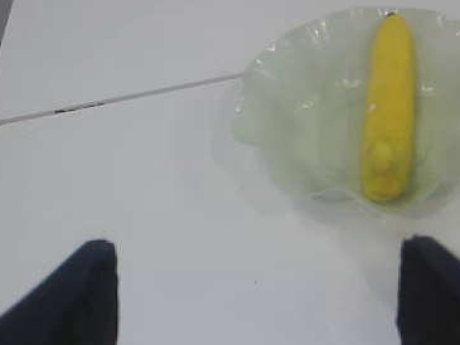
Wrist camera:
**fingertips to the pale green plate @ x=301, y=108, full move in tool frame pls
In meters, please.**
The TCP reaches the pale green plate @ x=301, y=108 after a tool-frame translation of 0.044 m right, 0.108 m down and 0.406 m forward.

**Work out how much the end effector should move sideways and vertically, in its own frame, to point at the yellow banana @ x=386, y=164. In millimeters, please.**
To center the yellow banana @ x=386, y=164 on the tool axis, the gripper moves 85 mm right and 91 mm down.

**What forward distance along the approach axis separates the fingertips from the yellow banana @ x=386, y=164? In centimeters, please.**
The yellow banana @ x=386, y=164 is 25.8 cm ahead.

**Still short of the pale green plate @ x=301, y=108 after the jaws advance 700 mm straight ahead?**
no

